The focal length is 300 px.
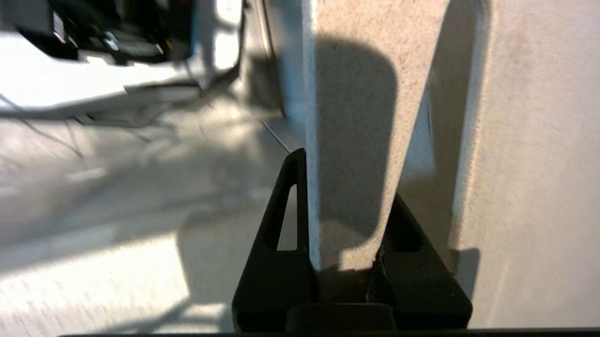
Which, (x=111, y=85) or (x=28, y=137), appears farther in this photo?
(x=28, y=137)

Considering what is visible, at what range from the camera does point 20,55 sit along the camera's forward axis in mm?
576

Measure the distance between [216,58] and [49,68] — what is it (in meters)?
0.33

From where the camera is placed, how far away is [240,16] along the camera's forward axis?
27.83 inches

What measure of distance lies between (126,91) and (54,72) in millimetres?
128

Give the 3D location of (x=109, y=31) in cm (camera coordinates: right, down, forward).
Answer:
(-43.4, -31.7, 68.4)

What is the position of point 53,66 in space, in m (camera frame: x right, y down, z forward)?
(-0.499, -0.211, 0.605)

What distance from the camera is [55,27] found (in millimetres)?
700

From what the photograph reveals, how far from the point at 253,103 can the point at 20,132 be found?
64.5 centimetres

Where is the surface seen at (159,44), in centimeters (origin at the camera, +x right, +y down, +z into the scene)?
(-33.3, -29.7, 71.0)

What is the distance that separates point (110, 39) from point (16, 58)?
0.613 ft

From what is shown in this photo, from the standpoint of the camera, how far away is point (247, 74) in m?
0.97

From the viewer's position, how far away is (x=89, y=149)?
86.0 centimetres

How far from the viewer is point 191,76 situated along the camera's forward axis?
70.3 centimetres

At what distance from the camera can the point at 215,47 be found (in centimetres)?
71.0

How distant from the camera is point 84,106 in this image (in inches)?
25.78

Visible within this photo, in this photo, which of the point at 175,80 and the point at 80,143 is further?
the point at 80,143

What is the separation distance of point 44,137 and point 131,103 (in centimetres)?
36.8

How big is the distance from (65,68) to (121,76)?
100 mm

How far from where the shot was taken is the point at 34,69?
0.59 metres
